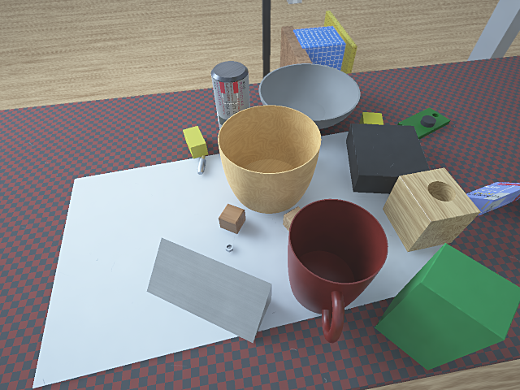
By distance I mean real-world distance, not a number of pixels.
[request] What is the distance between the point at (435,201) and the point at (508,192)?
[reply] 14 cm
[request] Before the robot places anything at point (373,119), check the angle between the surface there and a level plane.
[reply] 0°
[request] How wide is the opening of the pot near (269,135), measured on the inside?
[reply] 13 cm
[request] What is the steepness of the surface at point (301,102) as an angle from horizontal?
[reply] 1°
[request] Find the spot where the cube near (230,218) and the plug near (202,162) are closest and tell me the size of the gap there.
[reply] 9 cm
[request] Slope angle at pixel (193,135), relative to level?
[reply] 0°
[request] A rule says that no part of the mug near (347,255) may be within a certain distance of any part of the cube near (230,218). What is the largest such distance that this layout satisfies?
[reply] 8 cm
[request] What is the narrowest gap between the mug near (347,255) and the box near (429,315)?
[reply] 3 cm
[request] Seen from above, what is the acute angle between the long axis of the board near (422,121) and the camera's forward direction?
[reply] 60°
